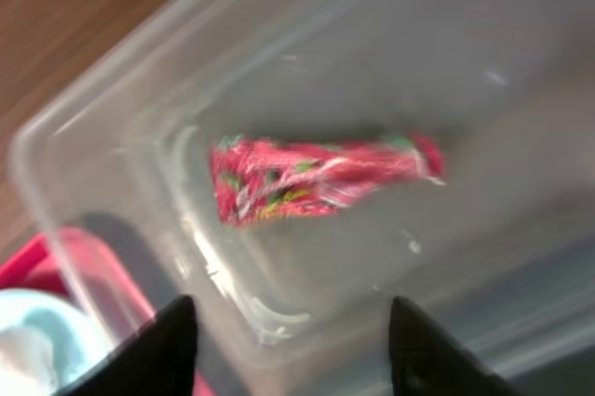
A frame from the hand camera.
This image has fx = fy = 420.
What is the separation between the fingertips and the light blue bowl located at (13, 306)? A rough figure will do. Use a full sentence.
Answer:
Distance from the claw tips to the light blue bowl located at (13, 306) is estimated at 31 cm.
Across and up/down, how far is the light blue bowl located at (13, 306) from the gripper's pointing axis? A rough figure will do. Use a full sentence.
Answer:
Aligning the claw with the light blue bowl located at (13, 306) in gripper coordinates takes 21 cm left and 16 cm down.
